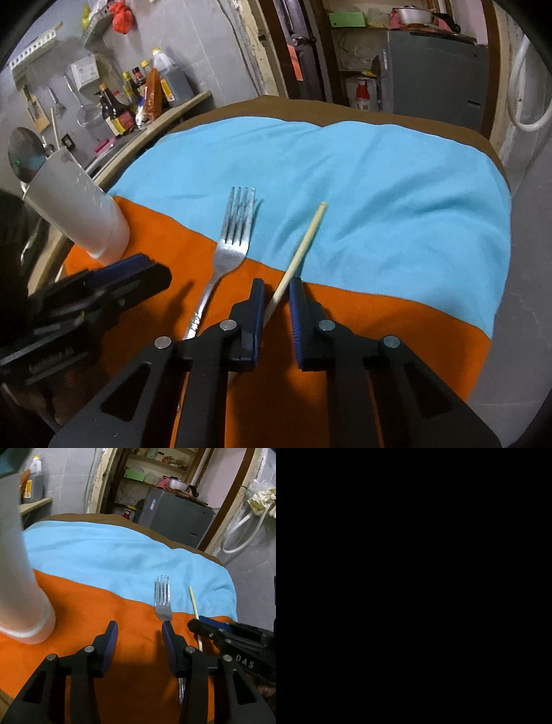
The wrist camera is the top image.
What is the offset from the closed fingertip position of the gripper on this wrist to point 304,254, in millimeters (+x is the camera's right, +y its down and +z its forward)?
(18, -21, 2)

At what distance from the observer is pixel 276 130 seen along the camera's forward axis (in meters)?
0.203

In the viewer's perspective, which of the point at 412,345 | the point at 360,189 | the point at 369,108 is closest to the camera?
the point at 412,345

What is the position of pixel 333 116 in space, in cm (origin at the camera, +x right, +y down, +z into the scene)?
(6.7, -12.5, 20.6)

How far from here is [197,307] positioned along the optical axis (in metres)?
0.128

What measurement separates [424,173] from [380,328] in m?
0.110

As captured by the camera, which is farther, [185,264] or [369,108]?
[369,108]

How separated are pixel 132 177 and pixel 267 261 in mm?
277

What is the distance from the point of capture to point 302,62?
3.045ft

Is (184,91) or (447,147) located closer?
(447,147)

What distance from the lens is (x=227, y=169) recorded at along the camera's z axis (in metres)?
0.202

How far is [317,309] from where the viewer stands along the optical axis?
95 millimetres

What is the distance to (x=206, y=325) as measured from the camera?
120 millimetres

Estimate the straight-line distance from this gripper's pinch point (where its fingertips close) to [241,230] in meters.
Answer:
0.053

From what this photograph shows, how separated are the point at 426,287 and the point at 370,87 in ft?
5.041

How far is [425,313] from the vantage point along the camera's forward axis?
3.50 inches

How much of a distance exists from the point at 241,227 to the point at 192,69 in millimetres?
740

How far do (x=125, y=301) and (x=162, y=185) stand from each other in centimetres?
16.7

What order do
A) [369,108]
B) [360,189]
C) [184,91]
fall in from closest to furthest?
[360,189], [184,91], [369,108]

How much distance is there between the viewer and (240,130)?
0.222 meters

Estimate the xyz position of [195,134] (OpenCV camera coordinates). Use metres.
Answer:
(-0.108, -0.132, 0.258)

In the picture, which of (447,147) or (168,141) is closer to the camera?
(447,147)

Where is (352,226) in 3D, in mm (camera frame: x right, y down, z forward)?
(50, -2, 129)

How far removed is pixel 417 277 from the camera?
0.100 metres

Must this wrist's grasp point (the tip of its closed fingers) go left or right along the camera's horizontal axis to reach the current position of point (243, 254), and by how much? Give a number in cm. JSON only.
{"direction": "left", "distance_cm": 2.2}

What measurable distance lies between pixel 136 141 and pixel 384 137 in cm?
61.5

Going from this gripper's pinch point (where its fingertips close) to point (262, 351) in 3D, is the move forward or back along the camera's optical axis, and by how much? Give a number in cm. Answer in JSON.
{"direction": "back", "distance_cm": 2.5}
